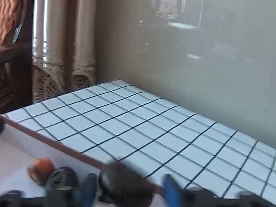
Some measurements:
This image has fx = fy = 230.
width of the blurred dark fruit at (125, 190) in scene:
2.4 cm
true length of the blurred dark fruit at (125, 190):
3.5 cm
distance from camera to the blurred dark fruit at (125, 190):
12.4 cm
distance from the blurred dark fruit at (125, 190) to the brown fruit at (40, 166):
16.3 cm
